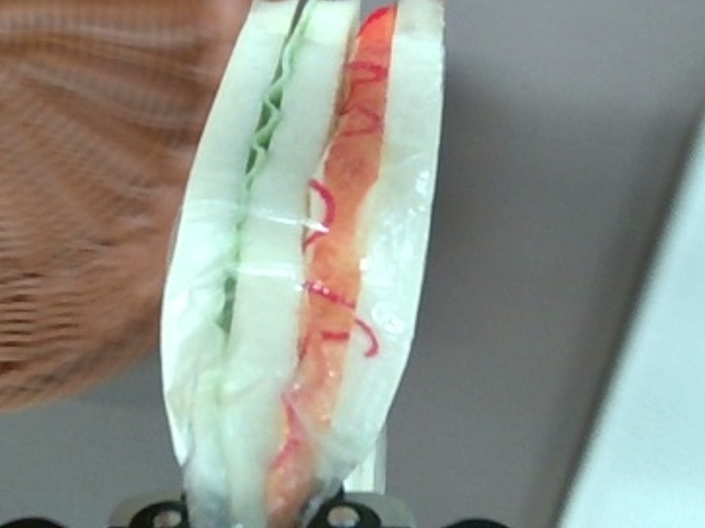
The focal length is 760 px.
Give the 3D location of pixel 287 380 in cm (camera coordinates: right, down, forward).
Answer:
(-1.1, 1.9, 12.4)

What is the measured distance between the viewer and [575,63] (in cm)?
27.9

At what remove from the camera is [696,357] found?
0.318 m

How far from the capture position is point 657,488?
34.3 cm

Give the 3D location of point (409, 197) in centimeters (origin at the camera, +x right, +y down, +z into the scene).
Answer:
(1.0, -1.2, 13.9)

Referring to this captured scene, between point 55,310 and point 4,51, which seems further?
point 55,310

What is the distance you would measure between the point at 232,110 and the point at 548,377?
0.725 feet

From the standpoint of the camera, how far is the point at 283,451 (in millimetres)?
121

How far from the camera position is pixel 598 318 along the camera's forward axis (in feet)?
1.039

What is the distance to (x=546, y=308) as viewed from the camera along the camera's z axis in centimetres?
31.7

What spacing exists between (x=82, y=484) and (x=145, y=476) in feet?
0.108

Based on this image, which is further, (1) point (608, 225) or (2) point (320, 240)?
(1) point (608, 225)

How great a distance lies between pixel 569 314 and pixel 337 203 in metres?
0.205

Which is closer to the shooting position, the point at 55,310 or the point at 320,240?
the point at 320,240

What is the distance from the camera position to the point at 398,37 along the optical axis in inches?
6.43

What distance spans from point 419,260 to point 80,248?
20.7cm

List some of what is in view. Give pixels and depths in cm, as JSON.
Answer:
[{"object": "sandwich", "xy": [310, 246], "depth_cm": 13.3}]

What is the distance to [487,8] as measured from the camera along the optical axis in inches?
10.78
